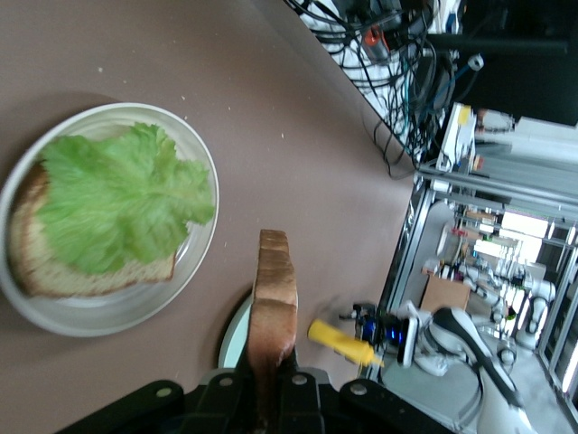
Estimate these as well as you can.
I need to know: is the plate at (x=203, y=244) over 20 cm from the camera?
yes
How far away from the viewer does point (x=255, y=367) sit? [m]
0.129 m
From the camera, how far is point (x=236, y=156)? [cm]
44.1 cm
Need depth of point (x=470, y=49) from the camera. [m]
0.845 m
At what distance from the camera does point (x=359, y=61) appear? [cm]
68.3 cm
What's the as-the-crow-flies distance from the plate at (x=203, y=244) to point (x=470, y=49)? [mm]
826 mm
